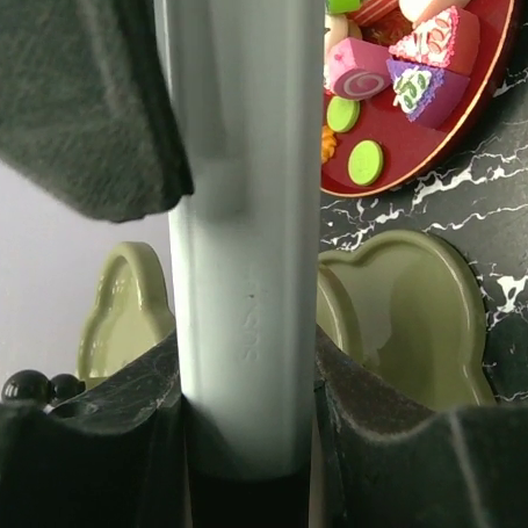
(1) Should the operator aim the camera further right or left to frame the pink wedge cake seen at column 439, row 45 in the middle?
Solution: Right
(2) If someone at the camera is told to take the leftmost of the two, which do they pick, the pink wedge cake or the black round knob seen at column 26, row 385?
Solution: The black round knob
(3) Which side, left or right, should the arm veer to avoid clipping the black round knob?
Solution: Right
